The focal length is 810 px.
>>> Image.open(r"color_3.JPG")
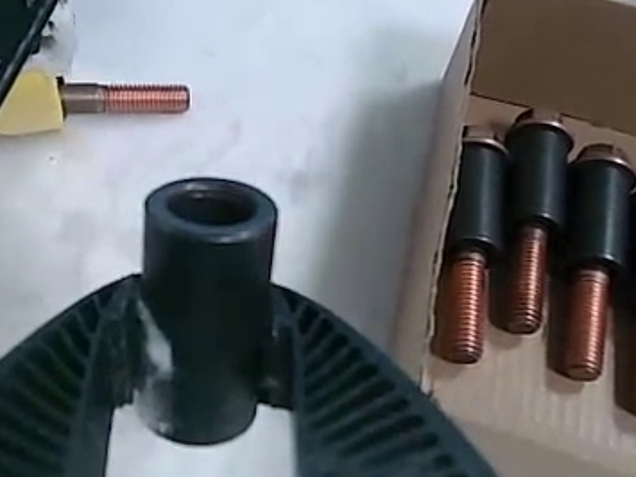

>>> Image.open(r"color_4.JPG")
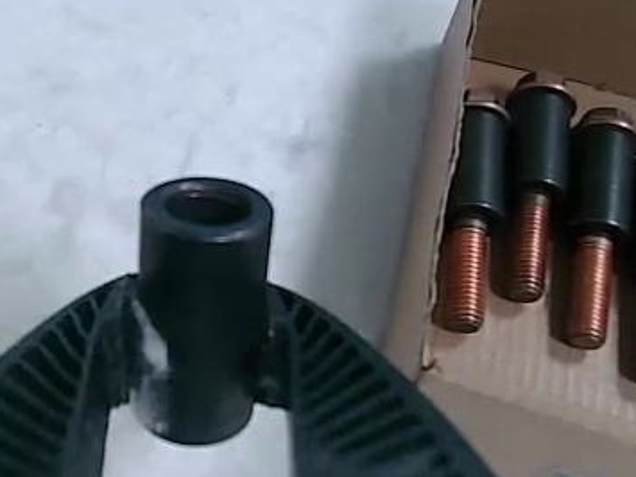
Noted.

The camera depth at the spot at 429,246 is 18.3 cm.
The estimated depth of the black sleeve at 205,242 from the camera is 11.4 cm.
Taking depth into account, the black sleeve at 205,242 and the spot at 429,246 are 8.0 cm apart.
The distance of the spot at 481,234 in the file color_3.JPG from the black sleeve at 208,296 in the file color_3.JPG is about 12.5 cm.
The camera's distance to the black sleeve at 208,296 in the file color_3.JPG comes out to 11.9 cm.
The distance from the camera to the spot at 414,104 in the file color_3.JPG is 27.8 cm.
